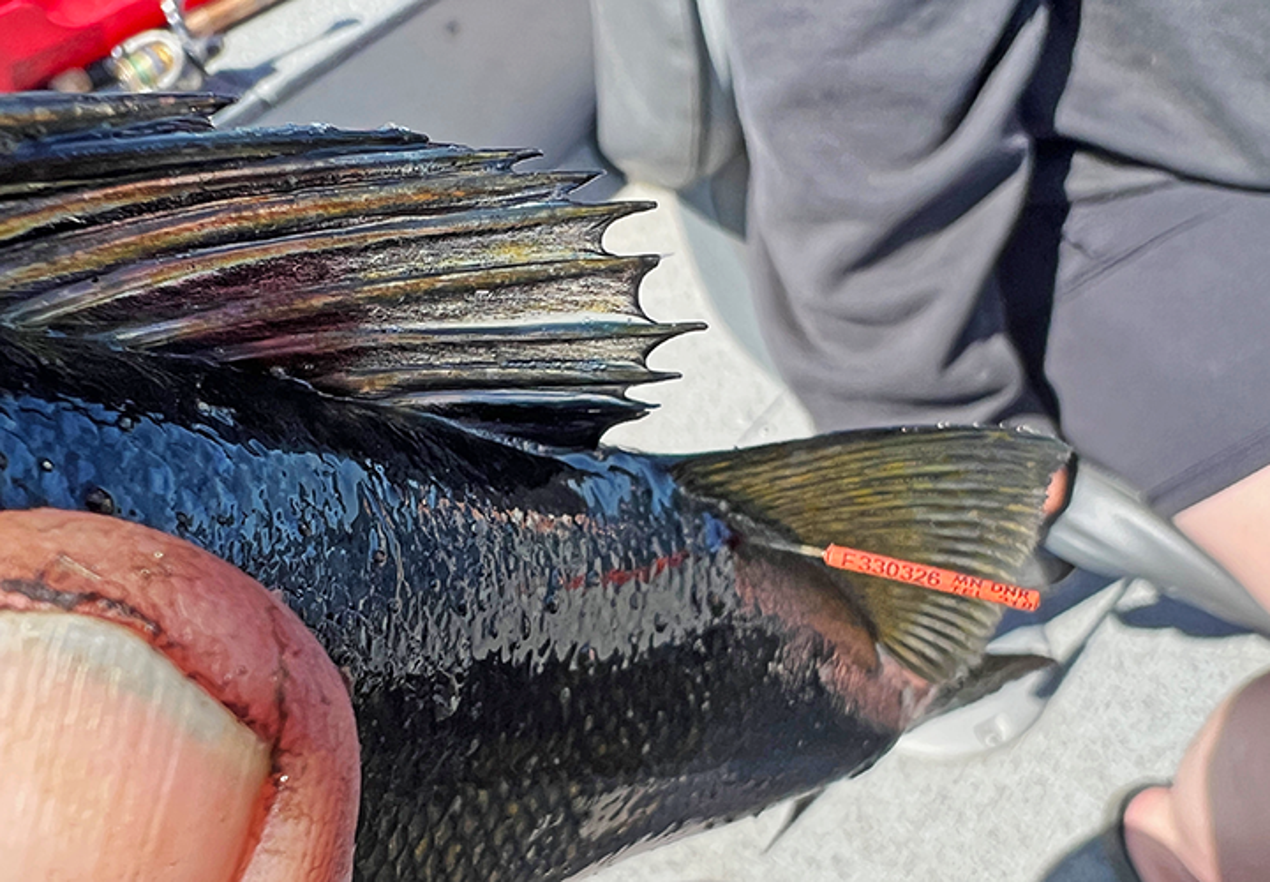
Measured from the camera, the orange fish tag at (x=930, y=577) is 0.16 m away.
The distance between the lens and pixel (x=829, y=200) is 0.18 m.
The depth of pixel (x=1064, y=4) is 0.18 m.
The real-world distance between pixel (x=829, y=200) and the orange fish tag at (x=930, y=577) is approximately 0.06 m.
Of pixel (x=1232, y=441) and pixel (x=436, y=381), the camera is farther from pixel (x=1232, y=441).
